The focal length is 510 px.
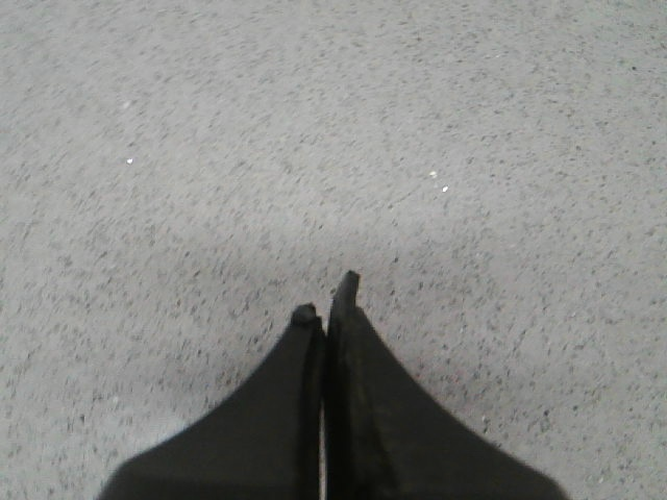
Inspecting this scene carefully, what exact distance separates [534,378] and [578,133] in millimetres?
156

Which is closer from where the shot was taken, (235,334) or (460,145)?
(235,334)

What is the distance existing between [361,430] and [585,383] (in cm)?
24.6

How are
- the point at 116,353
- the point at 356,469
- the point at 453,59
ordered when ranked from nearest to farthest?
the point at 356,469, the point at 116,353, the point at 453,59

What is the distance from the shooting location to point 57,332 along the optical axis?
28.2cm

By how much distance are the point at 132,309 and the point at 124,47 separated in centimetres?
17.6

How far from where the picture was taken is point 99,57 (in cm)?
33.8

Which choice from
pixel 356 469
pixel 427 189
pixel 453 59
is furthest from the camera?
pixel 453 59

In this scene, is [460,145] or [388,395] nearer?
[388,395]

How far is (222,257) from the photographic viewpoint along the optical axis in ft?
0.973

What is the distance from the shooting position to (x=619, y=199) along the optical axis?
0.311 m

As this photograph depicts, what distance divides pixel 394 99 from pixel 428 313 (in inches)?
5.47

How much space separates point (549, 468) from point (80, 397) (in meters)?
0.246

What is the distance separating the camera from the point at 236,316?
0.938ft

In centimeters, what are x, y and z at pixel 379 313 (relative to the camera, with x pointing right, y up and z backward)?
(2.6, -4.9, -28.8)

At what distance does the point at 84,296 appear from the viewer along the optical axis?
0.947 ft

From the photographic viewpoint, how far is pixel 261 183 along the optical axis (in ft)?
1.023

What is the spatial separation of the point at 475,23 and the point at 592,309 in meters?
0.201

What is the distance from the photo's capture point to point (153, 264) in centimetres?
29.5

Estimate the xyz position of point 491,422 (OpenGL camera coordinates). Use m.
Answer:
(0.082, -0.103, -0.270)

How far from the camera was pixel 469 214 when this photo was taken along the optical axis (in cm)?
30.7

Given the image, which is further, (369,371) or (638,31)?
(638,31)

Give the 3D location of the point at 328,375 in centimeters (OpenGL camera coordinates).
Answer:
(-0.1, -3.2, -11.1)
